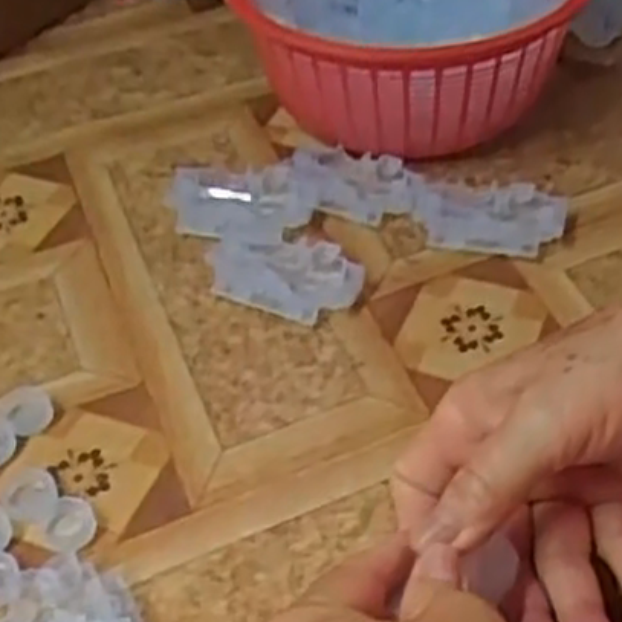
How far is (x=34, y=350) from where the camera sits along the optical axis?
492mm

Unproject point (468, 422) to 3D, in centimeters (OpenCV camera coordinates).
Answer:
(5.2, 3.7, 36.8)

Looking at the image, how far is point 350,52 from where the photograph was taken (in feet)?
1.677

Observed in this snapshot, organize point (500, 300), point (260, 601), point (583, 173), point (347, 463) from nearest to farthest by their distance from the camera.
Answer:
point (260, 601), point (347, 463), point (500, 300), point (583, 173)

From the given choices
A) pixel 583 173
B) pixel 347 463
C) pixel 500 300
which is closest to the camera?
pixel 347 463

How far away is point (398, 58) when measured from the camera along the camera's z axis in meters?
0.508

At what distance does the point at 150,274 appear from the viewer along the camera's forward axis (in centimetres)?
53.2

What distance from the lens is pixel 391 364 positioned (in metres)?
0.472

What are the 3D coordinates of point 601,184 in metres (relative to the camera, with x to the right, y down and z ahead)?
(0.144, -0.063, 0.553)

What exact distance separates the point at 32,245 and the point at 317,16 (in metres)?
0.187

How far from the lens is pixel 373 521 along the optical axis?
40.8 cm

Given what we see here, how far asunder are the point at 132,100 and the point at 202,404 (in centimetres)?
25.8

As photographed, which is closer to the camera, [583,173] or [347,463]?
[347,463]

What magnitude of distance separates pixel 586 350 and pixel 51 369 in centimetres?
24.3

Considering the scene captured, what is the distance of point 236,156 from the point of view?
1.959 feet

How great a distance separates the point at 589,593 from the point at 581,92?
0.332m

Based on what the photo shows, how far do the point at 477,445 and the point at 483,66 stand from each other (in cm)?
21.7

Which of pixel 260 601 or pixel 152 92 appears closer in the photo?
pixel 260 601

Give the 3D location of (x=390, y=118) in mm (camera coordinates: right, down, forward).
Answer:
(39, -94, 559)

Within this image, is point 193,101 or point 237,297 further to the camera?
point 193,101

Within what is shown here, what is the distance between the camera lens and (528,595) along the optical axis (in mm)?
362

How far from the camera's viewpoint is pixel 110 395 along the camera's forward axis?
1.536ft

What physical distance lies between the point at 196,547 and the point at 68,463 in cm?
6.9
